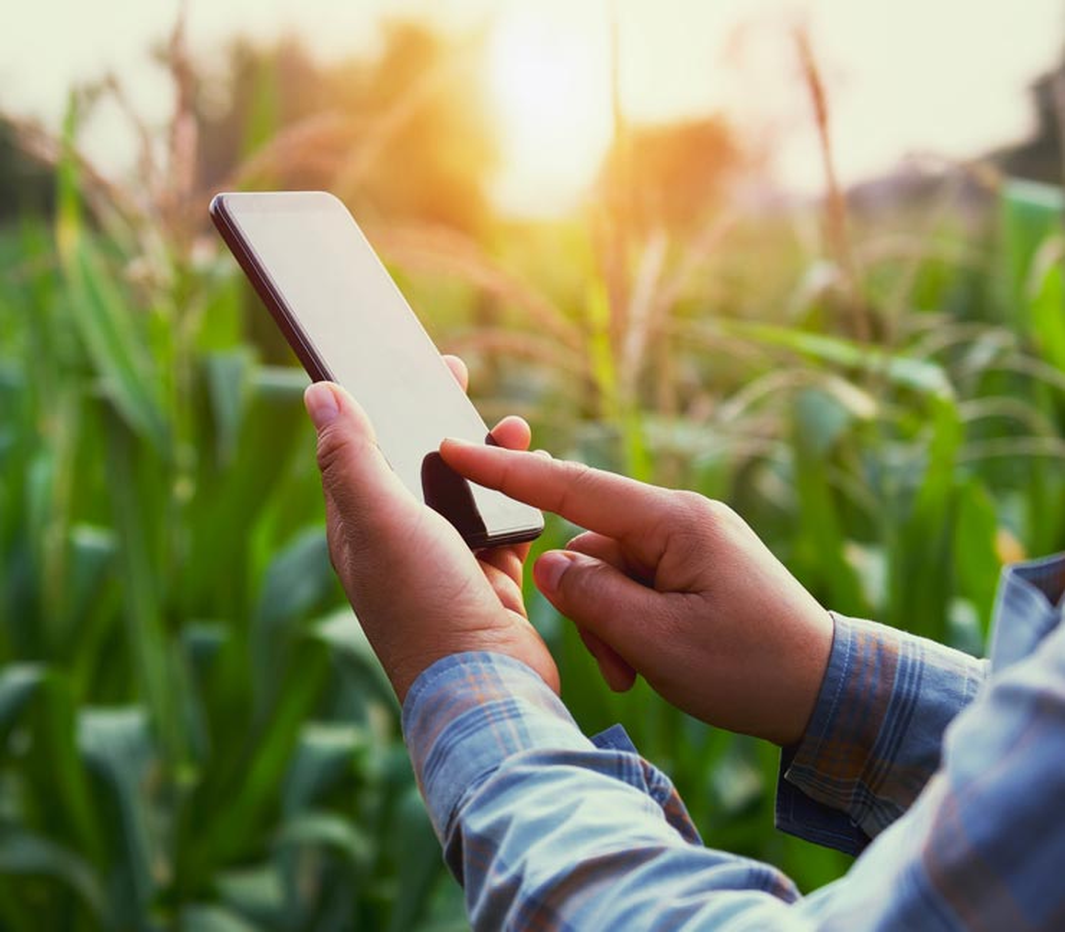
**Which object, pixel (x=966, y=495) or pixel (x=708, y=676), has more distance to the camera? Answer in a sentence.**
Looking at pixel (x=966, y=495) and pixel (x=708, y=676), the one further back is pixel (x=966, y=495).

**distance camera the smartphone
No need to be exact. Answer in a sentence.**
Along the camera's viewing axis, the smartphone is 67 centimetres out.

**Estimate the distance that separates the smartphone at (x=366, y=347) and pixel (x=708, y=676). No need to be exact. Answer in a sentence.**
As the crow flies, the smartphone at (x=366, y=347) to pixel (x=708, y=676) is 16 centimetres.

**What's the range from the camera to pixel (x=766, y=591)? No need to be exact. Answer in a sentence.**
Pixel (x=766, y=591) lies at roughly 60 centimetres from the camera.

**What's the distance from my viewpoint to pixel (x=818, y=660)? No need to be exact. Answer in a sentence.**
From the lens, pixel (x=818, y=660) is about 60 centimetres away.

**So how far is pixel (x=966, y=495) from pixel (x=818, y=660)? No need to be exact. Answer in a sentence.**
The 3D distance between pixel (x=966, y=495) and pixel (x=818, y=660) comes to 37 centimetres.

